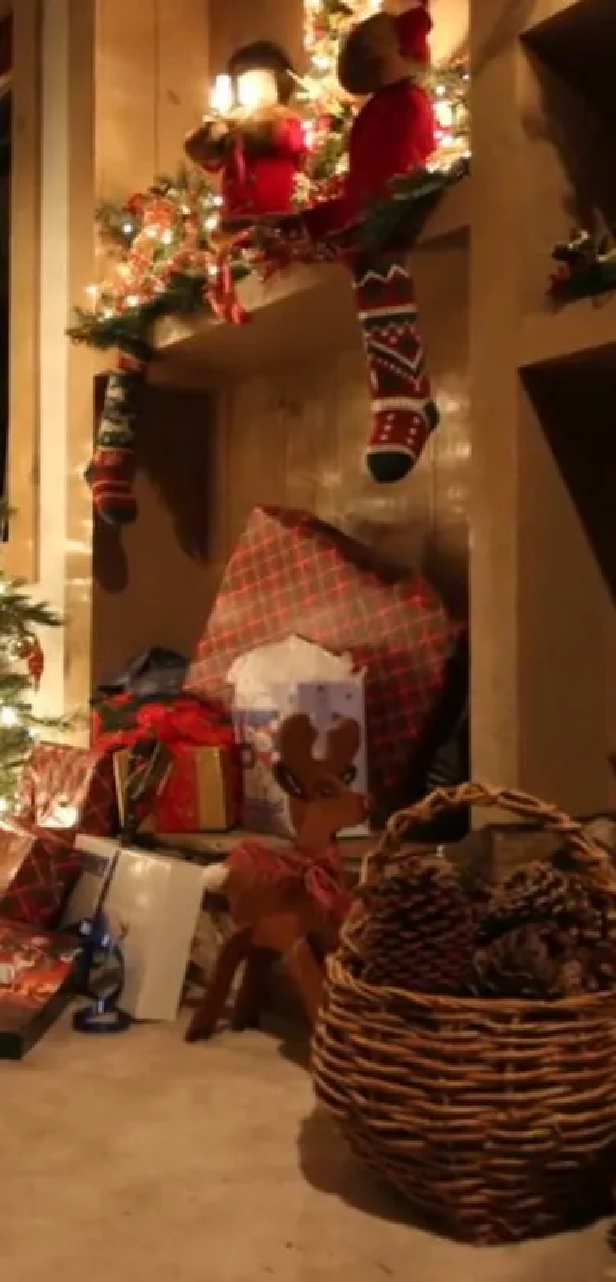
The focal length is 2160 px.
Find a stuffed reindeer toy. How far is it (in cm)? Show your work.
Pixel: (288, 882)
Opposite edges: (242, 1029), (343, 720)
Apparent size = √((343 − 242)² + (1029 − 720)²) = 325 px
Physical size ≈ 47.9 cm
Depth = focal length × physical size ÷ apparent size = 2160 × 47.9 ÷ 325 = 318.4 cm
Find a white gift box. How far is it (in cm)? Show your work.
Pixel: (141, 919)
Opposite edges: (107, 838), (175, 1016)
Apparent size = √((175 − 107)² + (1016 − 838)²) = 191 px
Physical size ≈ 30.4 cm
Depth = focal length × physical size ÷ apparent size = 2160 × 30.4 ÷ 191 = 343.8 cm
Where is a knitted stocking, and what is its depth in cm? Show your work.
Pixel: (393, 362)
Opposite edges: (381, 252), (402, 475)
Apparent size = √((402 − 381)² + (475 − 252)²) = 224 px
Physical size ≈ 36.7 cm
Depth = focal length × physical size ÷ apparent size = 2160 × 36.7 ÷ 224 = 353.9 cm
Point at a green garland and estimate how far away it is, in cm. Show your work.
Pixel: (196, 249)
Opposite edges: (77, 310), (465, 173)
Apparent size = √((465 − 77)² + (310 − 173)²) = 411 px
Physical size ≈ 80.0 cm
Depth = focal length × physical size ÷ apparent size = 2160 × 80.0 ÷ 411 = 420.4 cm
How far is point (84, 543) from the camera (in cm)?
459.7
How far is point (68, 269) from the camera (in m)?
4.644
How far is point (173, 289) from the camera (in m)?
4.122
